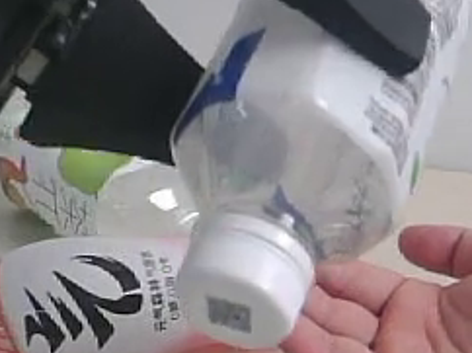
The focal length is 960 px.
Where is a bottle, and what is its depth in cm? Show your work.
Pixel: (297, 137)
Endpoints: (217, 52), (433, 124)
Size in the image = √((433 − 217)² + (124 − 52)²) = 228 px
Real size ≈ 5.7 cm
Depth = focal length × real size / size in the image = 960 × 5.7 / 228 = 24.0 cm
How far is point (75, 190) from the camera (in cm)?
52.9
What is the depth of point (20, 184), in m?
0.573
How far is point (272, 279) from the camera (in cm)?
21.7
